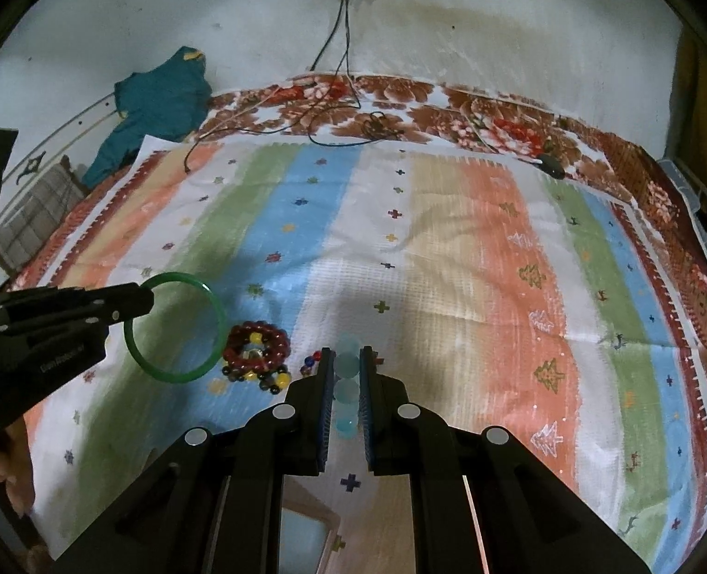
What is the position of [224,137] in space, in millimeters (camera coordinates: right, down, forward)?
(-329, -384, 606)

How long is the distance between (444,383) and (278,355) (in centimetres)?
15.6

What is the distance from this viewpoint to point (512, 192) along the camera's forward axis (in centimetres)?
43.9

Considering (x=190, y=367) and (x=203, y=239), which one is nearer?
(x=190, y=367)

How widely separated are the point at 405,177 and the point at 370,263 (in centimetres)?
21.3

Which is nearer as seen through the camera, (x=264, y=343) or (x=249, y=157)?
(x=264, y=343)

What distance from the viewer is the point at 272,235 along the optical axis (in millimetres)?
374

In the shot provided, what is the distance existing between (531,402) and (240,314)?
0.318m

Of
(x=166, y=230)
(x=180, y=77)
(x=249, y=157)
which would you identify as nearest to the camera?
(x=166, y=230)

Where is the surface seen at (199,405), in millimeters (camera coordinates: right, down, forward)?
(-150, 115, 230)

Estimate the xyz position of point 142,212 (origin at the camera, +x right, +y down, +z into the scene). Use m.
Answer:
(-0.415, -0.149, 0.436)

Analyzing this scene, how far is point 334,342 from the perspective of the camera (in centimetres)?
27.3

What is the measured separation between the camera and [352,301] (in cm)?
30.0

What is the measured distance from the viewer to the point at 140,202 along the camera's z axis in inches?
18.16

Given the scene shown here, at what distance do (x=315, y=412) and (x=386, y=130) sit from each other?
65.2cm

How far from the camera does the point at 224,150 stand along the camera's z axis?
0.556m

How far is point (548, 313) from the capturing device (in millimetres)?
283

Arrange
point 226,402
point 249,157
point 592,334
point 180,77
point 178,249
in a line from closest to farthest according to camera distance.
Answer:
point 226,402, point 592,334, point 178,249, point 249,157, point 180,77

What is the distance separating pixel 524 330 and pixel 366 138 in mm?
500

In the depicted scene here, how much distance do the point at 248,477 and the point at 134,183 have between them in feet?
2.529

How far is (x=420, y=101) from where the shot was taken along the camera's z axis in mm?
647

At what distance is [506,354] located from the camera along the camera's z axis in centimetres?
25.6

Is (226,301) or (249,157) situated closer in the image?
(226,301)
